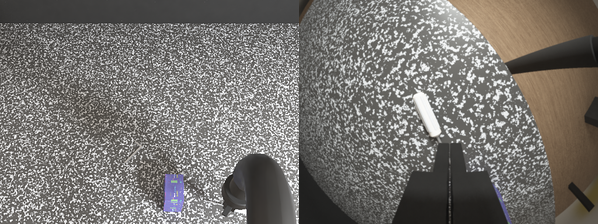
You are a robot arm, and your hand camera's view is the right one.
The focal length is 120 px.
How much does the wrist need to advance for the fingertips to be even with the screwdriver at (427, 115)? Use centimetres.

3.4

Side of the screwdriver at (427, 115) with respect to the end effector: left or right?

left

